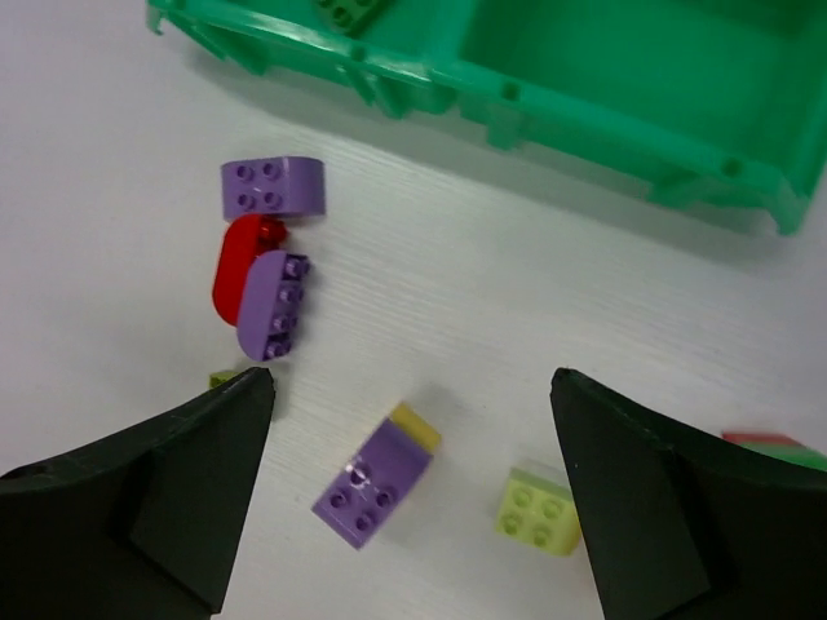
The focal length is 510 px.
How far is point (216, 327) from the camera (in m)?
0.315
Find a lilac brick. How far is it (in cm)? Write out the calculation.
Pixel: (385, 468)
Opposite edges: (334, 530), (410, 439)
Apparent size = √((410 - 334)² + (530 - 439)²) = 119 px
Physical size ≈ 5.7 cm
Depth = focal length × physical size / apparent size = 510 × 5.7 / 119 = 24.4 cm
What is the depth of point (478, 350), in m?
0.287
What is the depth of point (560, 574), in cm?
28.5
